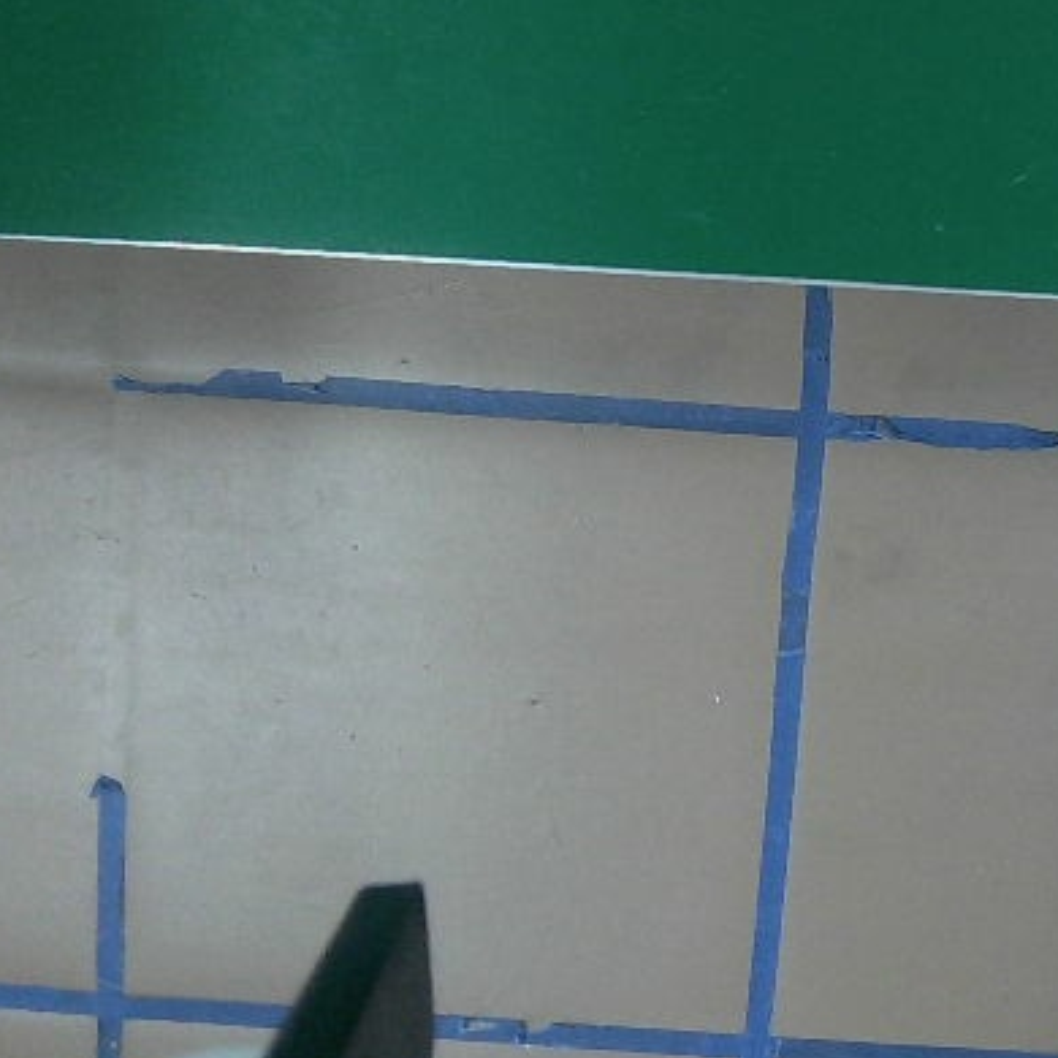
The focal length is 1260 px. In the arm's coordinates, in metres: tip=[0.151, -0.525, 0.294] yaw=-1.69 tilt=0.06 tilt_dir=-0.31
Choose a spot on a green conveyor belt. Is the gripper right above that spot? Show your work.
Green conveyor belt: at (706, 39)
Going straight down, the gripper lands at: (738, 566)
Offset right in the image ~ -0.008 m
Offset up in the image ~ 0.166 m
Image right, in the arm's axes = (cos(yaw), sin(yaw)) = (cos(-1.69), sin(-1.69)) = (-0.119, -0.993)
Image up, in the arm's axes = (-sin(yaw), cos(yaw)) = (0.993, -0.119)
Move = offset right * image right + offset up * image up = -0.008 * (-0.119, -0.993) + 0.166 * (0.993, -0.119) = (0.166, -0.012) m
New position = tip + move = (0.151, -0.525) + (0.166, -0.012) = (0.317, -0.537) m
Distance to move = sqrt(0.166**2 + (-0.012)**2) = 0.166 m
Lined up (within 0.02 m)? 0.166 >= 0.02, so no
